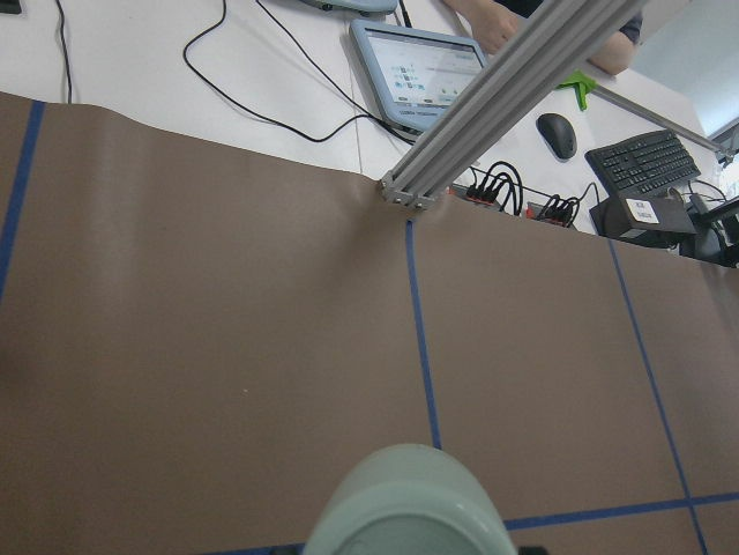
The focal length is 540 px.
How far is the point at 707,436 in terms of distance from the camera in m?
0.774

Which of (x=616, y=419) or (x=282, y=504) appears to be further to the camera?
(x=616, y=419)

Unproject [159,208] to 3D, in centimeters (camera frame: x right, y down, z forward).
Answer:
(-19.9, -6.7, 50.9)

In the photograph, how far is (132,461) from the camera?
410 millimetres

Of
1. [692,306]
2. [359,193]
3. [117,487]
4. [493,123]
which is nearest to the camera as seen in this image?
[117,487]

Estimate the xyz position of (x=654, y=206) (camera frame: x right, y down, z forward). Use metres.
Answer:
(0.568, -0.146, 1.069)

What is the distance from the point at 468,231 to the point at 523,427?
0.834 feet

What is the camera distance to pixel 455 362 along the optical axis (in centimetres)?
60.4

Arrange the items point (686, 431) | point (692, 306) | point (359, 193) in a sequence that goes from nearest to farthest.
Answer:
point (359, 193) < point (686, 431) < point (692, 306)

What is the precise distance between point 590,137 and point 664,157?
24.8 centimetres

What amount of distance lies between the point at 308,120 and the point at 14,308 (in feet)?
1.641

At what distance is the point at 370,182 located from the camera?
653 millimetres

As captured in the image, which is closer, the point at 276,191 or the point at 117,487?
the point at 117,487

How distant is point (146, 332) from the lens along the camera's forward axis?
0.456 m

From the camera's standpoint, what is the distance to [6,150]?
463 millimetres

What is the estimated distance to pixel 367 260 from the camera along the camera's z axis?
60.4 centimetres

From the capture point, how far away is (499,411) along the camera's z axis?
23.84 inches

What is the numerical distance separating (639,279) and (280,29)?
69.8cm

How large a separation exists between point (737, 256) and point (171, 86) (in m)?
1.160

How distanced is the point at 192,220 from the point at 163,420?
0.631 feet

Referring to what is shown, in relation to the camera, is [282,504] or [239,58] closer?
[282,504]

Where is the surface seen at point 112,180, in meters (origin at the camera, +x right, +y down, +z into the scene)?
(-0.239, -0.092, 0.498)

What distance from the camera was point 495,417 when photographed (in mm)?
599
